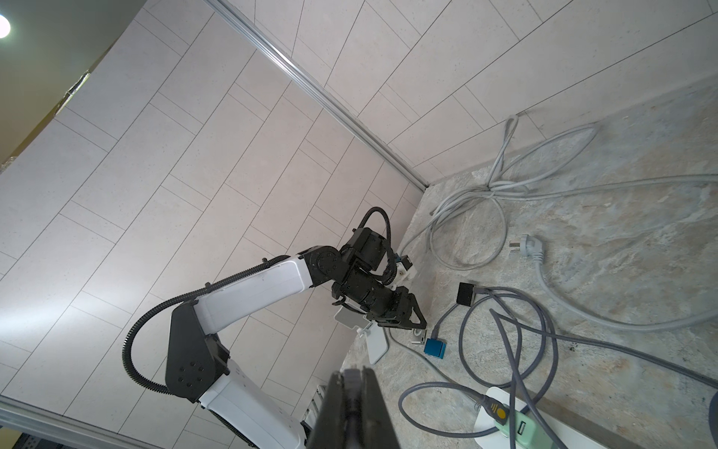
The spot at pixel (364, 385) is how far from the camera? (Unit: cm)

8.3 centimeters, roughly.

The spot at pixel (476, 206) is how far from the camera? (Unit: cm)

61.7 centimeters, roughly.

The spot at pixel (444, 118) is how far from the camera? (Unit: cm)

64.7 centimeters, roughly.

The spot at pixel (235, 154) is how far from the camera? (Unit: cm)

73.8 centimeters, roughly.

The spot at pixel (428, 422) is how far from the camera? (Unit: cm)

43.4 centimeters, roughly.

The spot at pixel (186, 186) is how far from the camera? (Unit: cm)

69.9 centimeters, roughly.

